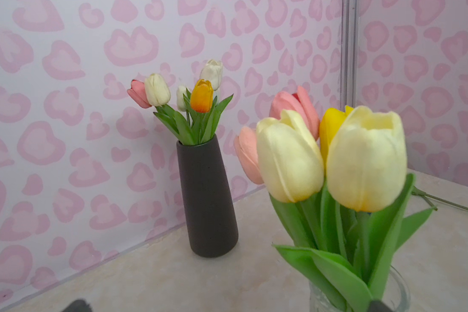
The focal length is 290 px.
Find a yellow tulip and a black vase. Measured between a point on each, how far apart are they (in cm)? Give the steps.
Yellow tulip: at (366, 165), depth: about 11.6 cm
Black vase: at (205, 184), depth: about 48.7 cm
Offset in the image plane: about 10.1 cm
Depth offset = 48.7 - 11.6 = 37.1 cm
Total distance = sqrt(offset in the image plane^2 + depth offset^2) = sqrt(10.1^2 + 37.1^2) = 38.5 cm
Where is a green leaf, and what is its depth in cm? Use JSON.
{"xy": [298, 257], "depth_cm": 15.8}
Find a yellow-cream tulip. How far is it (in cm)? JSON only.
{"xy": [329, 122], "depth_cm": 19.3}
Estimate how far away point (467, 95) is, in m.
0.634
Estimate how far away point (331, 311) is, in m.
0.194
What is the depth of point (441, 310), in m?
0.388
